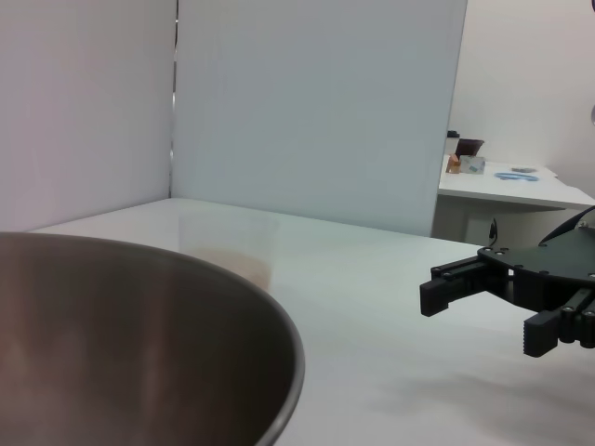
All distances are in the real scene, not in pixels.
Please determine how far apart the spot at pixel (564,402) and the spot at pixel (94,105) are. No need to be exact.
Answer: Somewhere around 59cm.
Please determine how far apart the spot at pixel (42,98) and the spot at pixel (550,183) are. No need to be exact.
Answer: Somewhere around 177cm.
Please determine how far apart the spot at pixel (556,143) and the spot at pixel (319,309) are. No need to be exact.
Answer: Somewhere around 223cm.
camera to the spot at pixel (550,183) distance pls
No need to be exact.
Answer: Roughly 195cm from the viewpoint.
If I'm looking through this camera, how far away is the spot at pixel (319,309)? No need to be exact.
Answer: About 46cm.
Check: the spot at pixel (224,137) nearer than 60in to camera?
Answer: yes
